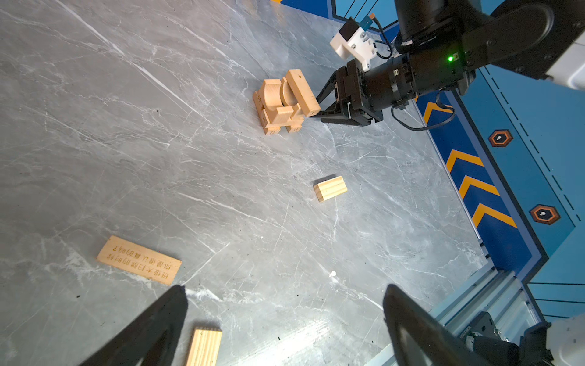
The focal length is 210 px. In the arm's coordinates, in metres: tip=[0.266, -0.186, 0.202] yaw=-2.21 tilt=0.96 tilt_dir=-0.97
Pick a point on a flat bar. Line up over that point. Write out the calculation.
Flat bar: pixel (302, 91)
Going straight down, the gripper lands at: (217, 286)
Gap right in the picture ≈ 0.086 m
Gap up in the picture ≈ 0.257 m
Picture right, in the arm's axes = (cos(yaw), sin(yaw)) = (cos(-2.21), sin(-2.21)) = (-0.597, -0.803)
Picture up, in the arm's axes = (-sin(yaw), cos(yaw)) = (0.803, -0.597)
Move = gap right × picture right + gap up × picture up = 0.086 × (-0.597, -0.803) + 0.257 × (0.803, -0.597) = (0.155, -0.222) m
Goal = tip + move = (0.266, -0.186) + (0.155, -0.222) = (0.421, -0.408) m
Distance to move = √(0.155² + (-0.222)²) = 0.271 m
Already lined up (within 0.02 m)? 0.271 ≥ 0.02, so no
